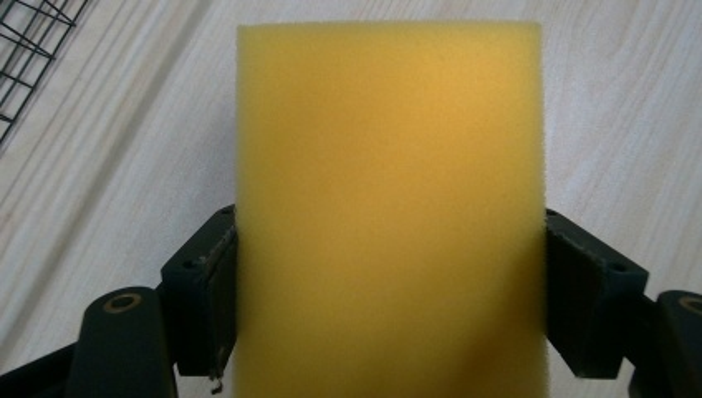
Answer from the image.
So how far away from us is the surface at (674, 232) in this picture? Answer: 132 mm.
What depth would a depth sensor at the camera report for the sponge located at (389, 206)? Answer: 71 mm.
If you measured straight from the surface at (330, 344) to the sponge located at (389, 206) with a ruler, what would you get? Answer: 30 mm.
Guess how far the surface at (330, 344) is from the lens. Answer: 73 mm.
Compute the norm of the vector from the surface at (171, 276) to the surface at (674, 232). Answer: 167 mm.
What's the depth of the surface at (125, 151) in this frame? Answer: 126 mm.
what depth is the surface at (146, 169) at Answer: 126 mm.
